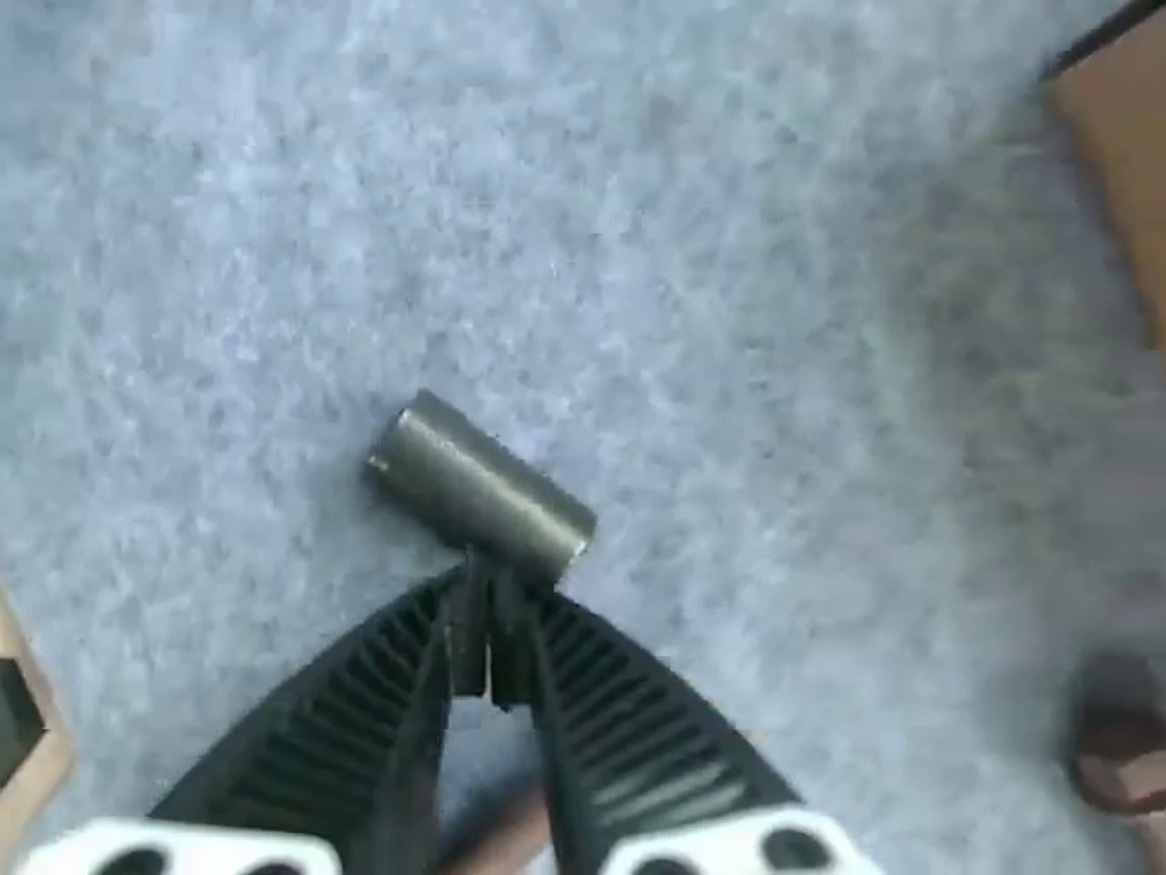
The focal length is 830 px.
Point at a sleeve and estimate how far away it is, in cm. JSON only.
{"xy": [478, 487], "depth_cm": 12.4}
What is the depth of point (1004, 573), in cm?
14.2
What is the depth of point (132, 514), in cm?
13.1
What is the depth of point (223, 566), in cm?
13.2
